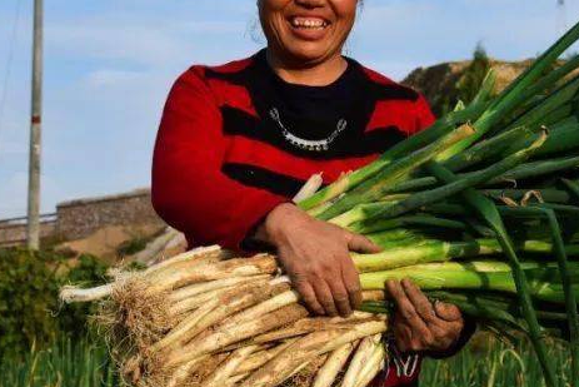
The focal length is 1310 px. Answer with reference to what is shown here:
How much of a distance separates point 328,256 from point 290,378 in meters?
0.24

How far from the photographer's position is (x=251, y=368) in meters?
1.96

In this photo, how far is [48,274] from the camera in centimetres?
901

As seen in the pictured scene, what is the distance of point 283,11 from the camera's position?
88.9 inches

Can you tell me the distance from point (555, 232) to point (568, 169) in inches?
8.0

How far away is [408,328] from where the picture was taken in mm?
1951

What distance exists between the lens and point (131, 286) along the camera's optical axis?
1.97 metres

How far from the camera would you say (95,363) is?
14.1 ft

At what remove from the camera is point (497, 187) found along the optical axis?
77.9 inches

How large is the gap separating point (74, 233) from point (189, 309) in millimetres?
34241

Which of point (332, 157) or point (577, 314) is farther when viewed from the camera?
point (332, 157)

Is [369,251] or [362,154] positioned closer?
[369,251]

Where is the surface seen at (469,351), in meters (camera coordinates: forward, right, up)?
(6.83, 0.94, -0.82)

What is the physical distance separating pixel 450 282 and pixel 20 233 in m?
36.6

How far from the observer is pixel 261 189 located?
2067 mm

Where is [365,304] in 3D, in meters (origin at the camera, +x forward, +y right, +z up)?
(1.94, 0.11, -0.16)

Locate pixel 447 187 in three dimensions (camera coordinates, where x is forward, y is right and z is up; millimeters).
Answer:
(1871, 226, 9)

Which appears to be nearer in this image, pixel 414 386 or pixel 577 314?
pixel 577 314

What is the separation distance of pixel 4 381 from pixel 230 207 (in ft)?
9.62

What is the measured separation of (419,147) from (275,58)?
1.31 feet

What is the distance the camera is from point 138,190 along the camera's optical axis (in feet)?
119
